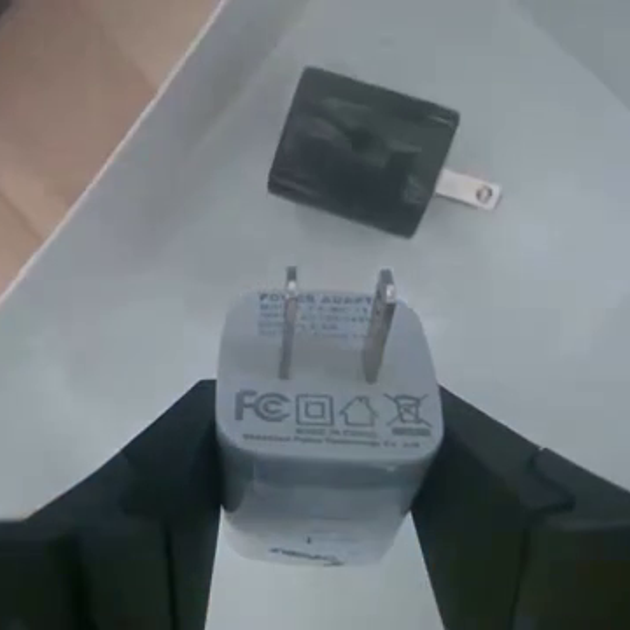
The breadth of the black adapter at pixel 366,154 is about 4 cm.
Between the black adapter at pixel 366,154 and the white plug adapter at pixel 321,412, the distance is 9 cm.
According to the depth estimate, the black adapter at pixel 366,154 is 14 cm from the camera.
